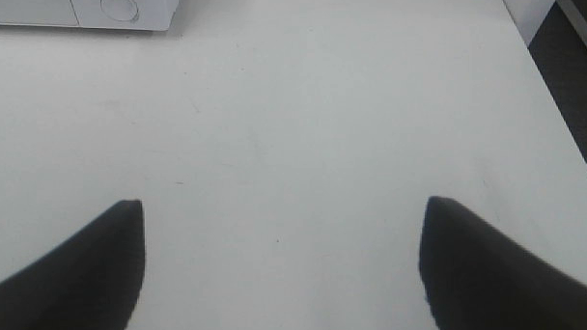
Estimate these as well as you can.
**Gust hitting the round button at 120,6 on its outward-facing side: would it move right or left in the photo?**
right

**With the camera's leftward direction counted as positive, is the sideways correction the gripper needs to line up with the round button at 120,6 negative or positive?**
positive

